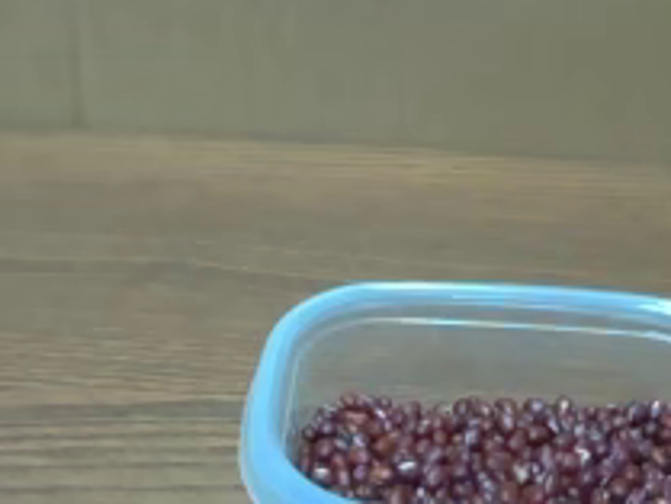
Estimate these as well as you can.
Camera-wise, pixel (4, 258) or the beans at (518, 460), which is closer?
the beans at (518, 460)
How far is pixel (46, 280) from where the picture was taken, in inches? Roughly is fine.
19 inches
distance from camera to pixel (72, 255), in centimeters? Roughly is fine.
51 centimeters
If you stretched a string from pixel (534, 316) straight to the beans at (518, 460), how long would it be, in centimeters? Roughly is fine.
5 centimeters
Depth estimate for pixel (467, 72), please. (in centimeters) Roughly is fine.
61 centimeters
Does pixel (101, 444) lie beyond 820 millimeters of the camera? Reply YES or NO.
NO
